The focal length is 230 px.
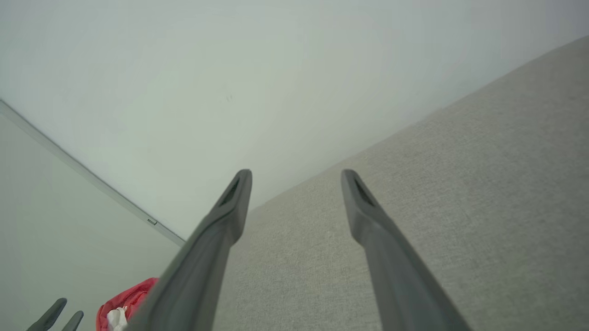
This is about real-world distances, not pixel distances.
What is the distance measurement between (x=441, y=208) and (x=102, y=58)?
834mm

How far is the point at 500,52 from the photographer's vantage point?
45.0 cm

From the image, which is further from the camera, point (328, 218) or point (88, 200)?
point (88, 200)

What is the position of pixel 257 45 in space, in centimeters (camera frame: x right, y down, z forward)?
(-8.3, -27.4, 52.1)

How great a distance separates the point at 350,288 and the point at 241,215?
0.198 meters

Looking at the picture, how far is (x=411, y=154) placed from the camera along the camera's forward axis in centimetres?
33.3

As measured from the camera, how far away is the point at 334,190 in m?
0.387

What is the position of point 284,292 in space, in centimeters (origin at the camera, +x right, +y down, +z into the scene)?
(-1.1, 16.6, 28.5)

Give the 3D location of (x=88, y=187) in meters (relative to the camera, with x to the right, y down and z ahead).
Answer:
(-0.749, 0.090, 0.793)

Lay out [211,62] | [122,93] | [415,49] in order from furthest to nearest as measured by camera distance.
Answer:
[122,93] > [211,62] > [415,49]

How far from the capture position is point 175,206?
0.867 meters

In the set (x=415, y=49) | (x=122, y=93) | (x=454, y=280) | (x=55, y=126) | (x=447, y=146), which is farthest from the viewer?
(x=55, y=126)

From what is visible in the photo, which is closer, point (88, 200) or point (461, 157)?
point (461, 157)

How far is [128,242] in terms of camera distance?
2.666 feet

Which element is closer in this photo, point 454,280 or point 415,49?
point 454,280

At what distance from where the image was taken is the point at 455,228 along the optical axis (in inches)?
8.18

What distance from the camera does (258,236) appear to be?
43.5 centimetres

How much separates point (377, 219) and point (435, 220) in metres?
0.193

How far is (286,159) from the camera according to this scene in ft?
2.196

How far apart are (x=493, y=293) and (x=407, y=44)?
481 millimetres

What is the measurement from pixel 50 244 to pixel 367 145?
38.83 inches

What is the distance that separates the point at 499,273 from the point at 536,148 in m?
0.141

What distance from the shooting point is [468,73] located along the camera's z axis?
1.579ft
